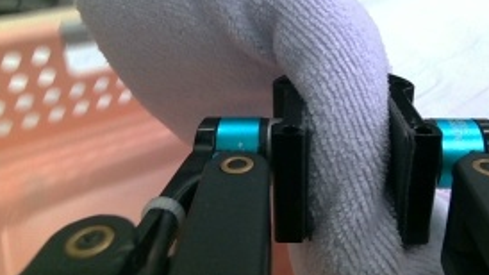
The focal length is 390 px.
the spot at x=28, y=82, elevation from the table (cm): 5
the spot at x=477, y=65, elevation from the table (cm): 0
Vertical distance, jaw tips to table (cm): 16
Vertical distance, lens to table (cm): 23
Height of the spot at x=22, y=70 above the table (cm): 6
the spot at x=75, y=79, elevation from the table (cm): 4
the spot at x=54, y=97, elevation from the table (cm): 3
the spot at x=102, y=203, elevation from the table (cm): 0
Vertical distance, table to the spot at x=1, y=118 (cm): 3
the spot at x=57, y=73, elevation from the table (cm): 5
